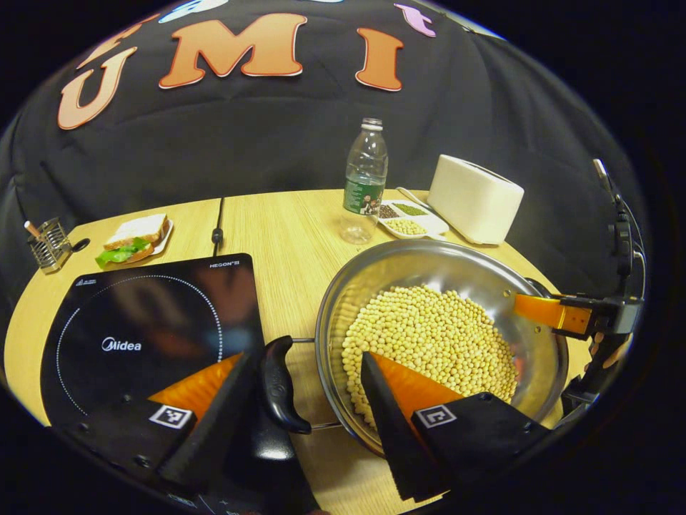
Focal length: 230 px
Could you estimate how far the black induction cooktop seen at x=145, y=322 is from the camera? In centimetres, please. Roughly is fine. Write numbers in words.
Fourteen centimetres.
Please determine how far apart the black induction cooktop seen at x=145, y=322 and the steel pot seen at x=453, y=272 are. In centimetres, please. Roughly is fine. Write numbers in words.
Thirty-six centimetres.
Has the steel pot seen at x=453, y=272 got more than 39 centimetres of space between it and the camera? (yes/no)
No.
